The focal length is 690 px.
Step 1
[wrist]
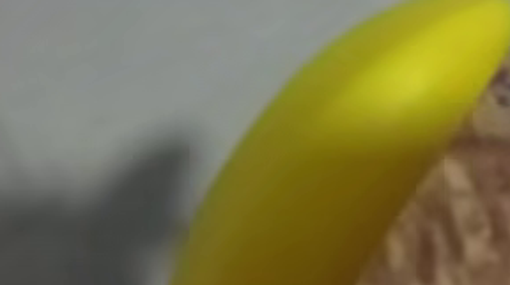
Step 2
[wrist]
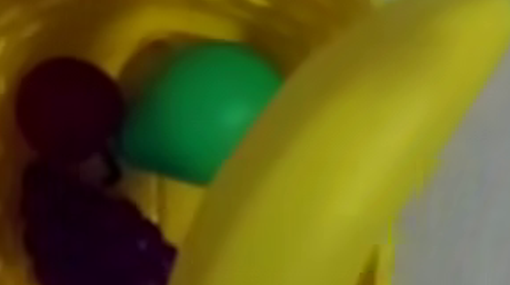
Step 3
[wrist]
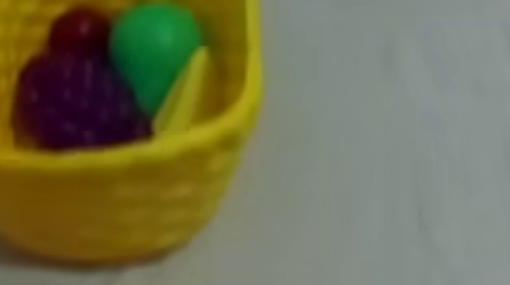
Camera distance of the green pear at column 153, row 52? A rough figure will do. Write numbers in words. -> Forty-three centimetres
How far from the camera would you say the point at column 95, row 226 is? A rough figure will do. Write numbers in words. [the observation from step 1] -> Thirty-eight centimetres
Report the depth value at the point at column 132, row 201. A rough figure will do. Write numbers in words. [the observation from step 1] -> Thirty-eight centimetres
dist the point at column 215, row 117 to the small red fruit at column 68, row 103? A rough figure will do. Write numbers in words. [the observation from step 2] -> Seven centimetres
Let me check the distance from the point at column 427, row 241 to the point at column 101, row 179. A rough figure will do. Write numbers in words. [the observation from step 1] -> Nineteen centimetres
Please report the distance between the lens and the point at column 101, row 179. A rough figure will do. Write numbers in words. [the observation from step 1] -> Thirty-eight centimetres
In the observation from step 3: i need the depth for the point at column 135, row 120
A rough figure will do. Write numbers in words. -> Forty centimetres
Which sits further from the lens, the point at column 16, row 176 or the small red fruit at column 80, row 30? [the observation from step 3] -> The small red fruit at column 80, row 30
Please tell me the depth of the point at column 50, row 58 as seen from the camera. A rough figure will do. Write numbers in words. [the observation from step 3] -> Forty-four centimetres
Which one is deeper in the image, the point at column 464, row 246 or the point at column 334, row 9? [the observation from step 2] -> The point at column 464, row 246
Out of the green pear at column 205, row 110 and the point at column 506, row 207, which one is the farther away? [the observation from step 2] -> The point at column 506, row 207
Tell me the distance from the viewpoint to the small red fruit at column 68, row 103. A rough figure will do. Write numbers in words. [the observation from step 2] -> Thirty centimetres
